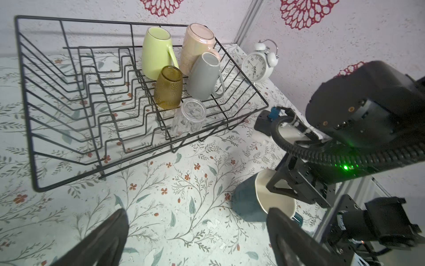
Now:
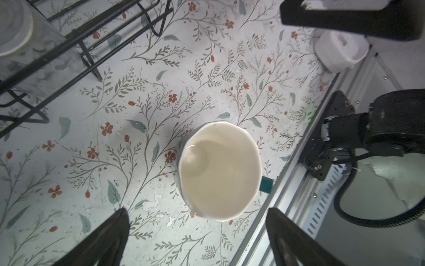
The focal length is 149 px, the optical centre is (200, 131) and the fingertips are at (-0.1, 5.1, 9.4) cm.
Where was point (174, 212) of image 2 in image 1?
[226, 239]
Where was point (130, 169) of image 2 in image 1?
[204, 194]
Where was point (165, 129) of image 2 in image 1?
[227, 178]
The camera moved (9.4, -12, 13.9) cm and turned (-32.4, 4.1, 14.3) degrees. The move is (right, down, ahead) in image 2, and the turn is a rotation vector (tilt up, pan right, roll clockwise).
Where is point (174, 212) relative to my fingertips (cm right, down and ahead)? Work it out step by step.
Match in image 1: (226, 239)
Lens distortion: small
With the camera's turn undone = (226, 239) rotated by (32.4, -4.1, -14.3) degrees = (223, 134)
Shift in y = 134 - 212 = -78 px
Pixels from centre = 134 - 131 = 3 px
Depth = (focal length * move down - pixels from centre * move ahead) / shift = (149 * (-12) - 3 * 13.9) / (-78) = (-1788 - 41.7) / (-78) = -1829.7 / (-78) = 23.5 cm
Right of the camera ≈ -4.1 cm
Down from the camera ≈ 11.9 cm
From the fingertips = (right, down, depth) - fingertips = (-4.1, 11.9, 23.5) - (-0.1, 5.1, 9.4) = (-4.0, 6.8, 14.1) cm
Between the fingers? no
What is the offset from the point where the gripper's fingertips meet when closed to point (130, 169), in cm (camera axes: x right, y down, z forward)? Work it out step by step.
Match in image 1: (204, 194)
Lens distortion: small
With the camera's turn undone = (204, 194) rotated by (32.4, -4.1, -14.3) degrees = (197, 105)
Shift in x = 197 - 130 = 67 px
Pixels from centre = 197 - 200 = -3 px
Depth = (focal length * move right - pixels from centre * move ahead) / shift = (149 * 9.4 - (-3) * 13.9) / 67 = (1400.6 - (-41.7)) / 67 = 1442.3 / 67 = 21.5 cm
Right of the camera ≈ -9.9 cm
Down from the camera ≈ 5.0 cm
From the fingertips = (right, down, depth) - fingertips = (-9.9, 5.0, 21.5) - (-0.1, 5.1, 9.4) = (-9.8, -0.1, 12.1) cm
Between the fingers? no
